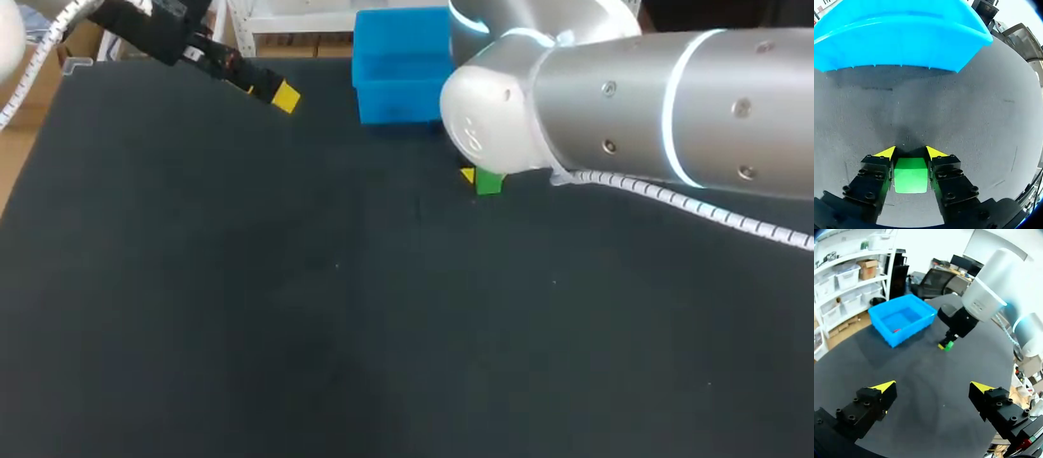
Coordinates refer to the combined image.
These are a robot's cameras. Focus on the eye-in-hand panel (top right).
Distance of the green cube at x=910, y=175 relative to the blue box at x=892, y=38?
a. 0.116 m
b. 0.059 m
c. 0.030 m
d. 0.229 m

a. 0.116 m

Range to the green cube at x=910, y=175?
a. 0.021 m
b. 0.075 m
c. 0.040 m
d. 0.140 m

b. 0.075 m

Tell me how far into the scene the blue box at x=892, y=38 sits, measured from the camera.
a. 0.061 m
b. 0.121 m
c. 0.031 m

a. 0.061 m

